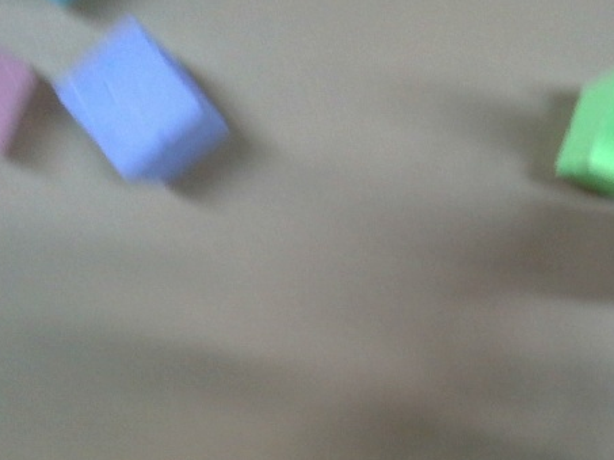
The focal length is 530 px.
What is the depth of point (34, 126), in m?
0.339
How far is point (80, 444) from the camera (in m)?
0.367
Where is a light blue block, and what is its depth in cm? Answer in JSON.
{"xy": [132, 97], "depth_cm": 28.6}
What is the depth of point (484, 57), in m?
0.348
